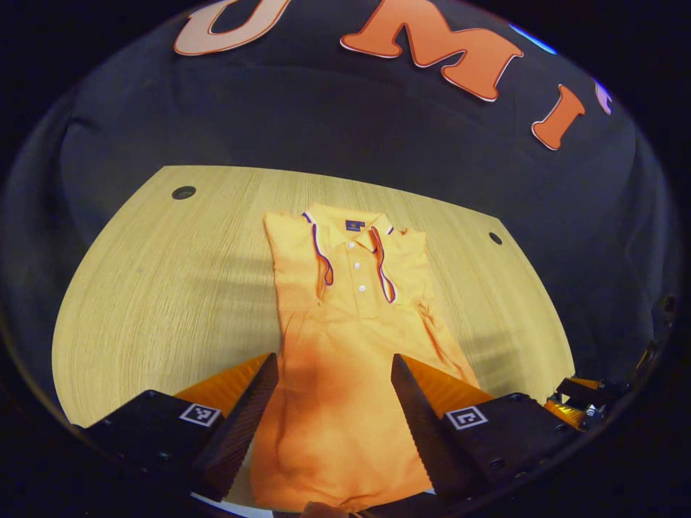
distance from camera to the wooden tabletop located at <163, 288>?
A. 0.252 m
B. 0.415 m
A.
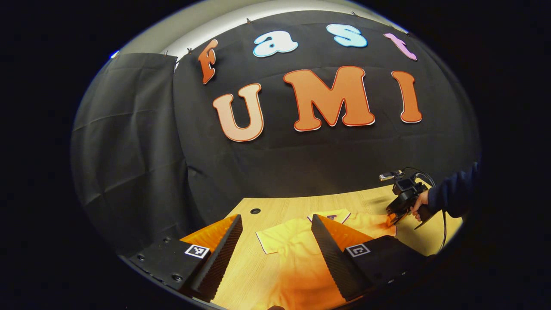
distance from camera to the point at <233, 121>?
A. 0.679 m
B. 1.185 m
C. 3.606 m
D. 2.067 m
A.
